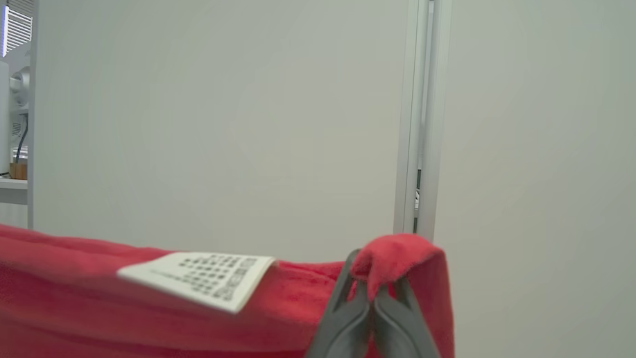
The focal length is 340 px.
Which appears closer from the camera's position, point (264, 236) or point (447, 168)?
point (447, 168)

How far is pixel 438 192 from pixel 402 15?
0.33m

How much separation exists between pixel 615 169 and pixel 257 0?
730 millimetres

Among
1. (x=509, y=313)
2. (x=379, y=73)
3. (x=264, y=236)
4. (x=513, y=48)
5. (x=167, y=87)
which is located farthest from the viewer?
(x=167, y=87)

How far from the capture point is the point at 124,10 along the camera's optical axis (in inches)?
36.35

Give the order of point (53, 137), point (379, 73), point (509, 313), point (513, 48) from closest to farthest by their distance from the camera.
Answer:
point (509, 313), point (513, 48), point (379, 73), point (53, 137)

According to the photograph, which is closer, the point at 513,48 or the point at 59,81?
the point at 513,48

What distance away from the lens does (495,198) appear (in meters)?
0.54

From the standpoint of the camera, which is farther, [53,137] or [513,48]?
[53,137]

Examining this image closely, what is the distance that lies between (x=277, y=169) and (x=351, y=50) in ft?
0.88

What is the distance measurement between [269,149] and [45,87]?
71.4 cm

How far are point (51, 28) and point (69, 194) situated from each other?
17.59 inches

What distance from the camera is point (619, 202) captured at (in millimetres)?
454

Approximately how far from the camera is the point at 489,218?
535mm

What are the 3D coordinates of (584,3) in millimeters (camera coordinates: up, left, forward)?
(276, -412, 511)

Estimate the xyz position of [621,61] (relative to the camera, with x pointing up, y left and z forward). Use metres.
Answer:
(0.183, -0.456, 0.478)

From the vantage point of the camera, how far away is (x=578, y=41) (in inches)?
20.02

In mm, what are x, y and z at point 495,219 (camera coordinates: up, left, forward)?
(-65, -292, 531)

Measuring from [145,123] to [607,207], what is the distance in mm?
933

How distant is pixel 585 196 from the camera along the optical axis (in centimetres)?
47.6

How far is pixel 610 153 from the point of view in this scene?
0.47 m

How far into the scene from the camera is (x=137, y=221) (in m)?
0.85

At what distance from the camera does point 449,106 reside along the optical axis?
1.920 ft
